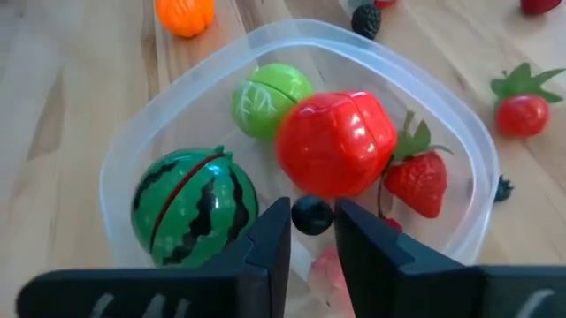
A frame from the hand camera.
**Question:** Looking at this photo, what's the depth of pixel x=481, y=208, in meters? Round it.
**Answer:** I'd say 0.15 meters.

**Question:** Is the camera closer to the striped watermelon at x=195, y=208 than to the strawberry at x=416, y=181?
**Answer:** yes

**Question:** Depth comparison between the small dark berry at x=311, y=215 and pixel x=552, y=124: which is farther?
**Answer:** Looks like pixel x=552, y=124.

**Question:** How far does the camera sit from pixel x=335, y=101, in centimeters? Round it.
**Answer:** Looks like 13 centimeters.

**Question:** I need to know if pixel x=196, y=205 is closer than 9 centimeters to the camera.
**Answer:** no

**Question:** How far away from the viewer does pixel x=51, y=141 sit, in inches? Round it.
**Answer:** It's 9 inches away.

